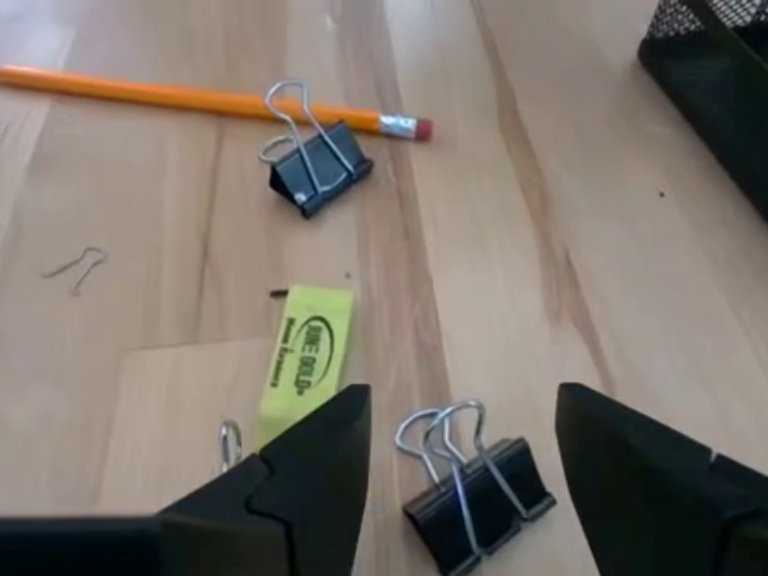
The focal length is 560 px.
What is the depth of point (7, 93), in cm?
22.0
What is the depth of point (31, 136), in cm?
20.7
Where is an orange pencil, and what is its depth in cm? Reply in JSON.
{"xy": [408, 127], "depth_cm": 20.7}
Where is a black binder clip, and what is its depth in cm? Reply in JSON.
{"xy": [468, 513], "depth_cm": 13.2}
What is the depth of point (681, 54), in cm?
22.5
